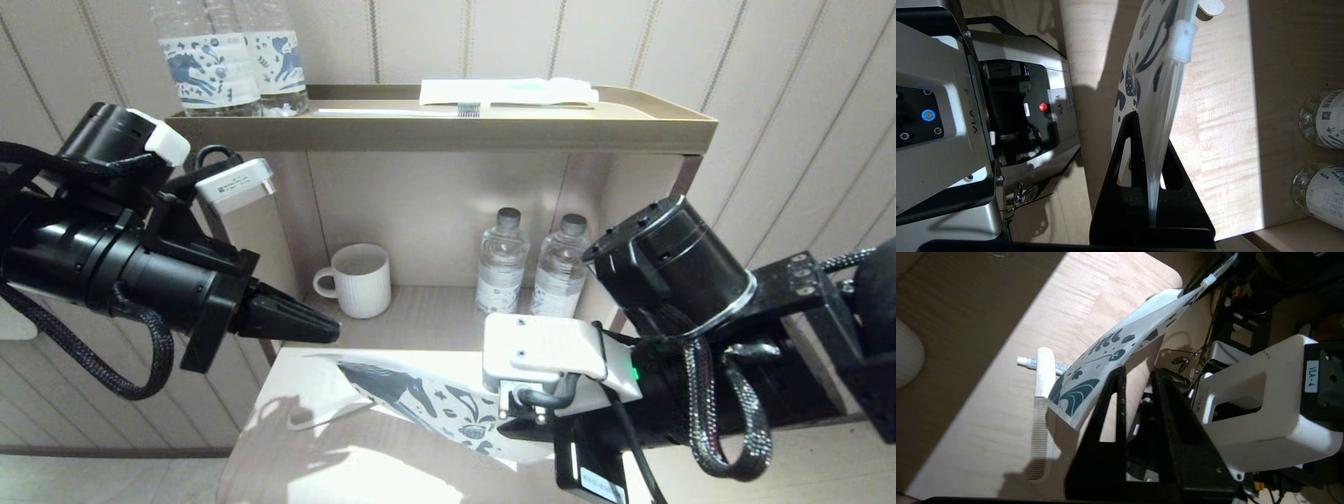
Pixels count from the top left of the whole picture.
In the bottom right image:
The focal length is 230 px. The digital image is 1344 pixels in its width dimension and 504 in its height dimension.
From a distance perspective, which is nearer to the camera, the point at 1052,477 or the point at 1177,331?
the point at 1052,477

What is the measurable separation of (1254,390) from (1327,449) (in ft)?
0.45

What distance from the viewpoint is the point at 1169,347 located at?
1.24 meters

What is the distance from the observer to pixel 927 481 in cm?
23.7

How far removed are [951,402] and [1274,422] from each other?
0.37 m

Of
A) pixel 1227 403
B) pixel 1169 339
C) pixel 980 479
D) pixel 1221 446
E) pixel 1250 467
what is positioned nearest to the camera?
pixel 980 479

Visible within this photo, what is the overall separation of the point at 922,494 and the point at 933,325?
0.19 m

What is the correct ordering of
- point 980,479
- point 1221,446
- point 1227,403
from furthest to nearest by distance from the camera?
point 1227,403 → point 1221,446 → point 980,479

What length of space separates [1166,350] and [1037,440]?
1.04m

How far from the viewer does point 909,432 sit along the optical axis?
0.800ft

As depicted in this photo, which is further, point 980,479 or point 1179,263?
point 1179,263

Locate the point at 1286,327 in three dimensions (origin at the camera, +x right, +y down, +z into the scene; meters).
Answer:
(1.103, -0.368, 1.511)

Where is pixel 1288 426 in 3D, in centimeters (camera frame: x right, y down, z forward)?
(17.8, 4.6, 24.1)

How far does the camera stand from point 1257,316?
557 mm

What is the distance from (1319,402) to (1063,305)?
1.093 feet

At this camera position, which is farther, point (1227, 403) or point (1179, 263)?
point (1179, 263)

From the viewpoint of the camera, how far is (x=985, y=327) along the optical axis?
0.29m

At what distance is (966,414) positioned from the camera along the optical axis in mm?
263

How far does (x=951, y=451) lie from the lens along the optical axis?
0.819 feet

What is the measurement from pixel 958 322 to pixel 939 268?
0.271ft

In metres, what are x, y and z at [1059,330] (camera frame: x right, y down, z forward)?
(-0.087, -0.073, 0.322)

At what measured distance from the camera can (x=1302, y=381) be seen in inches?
9.73

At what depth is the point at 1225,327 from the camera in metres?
0.54
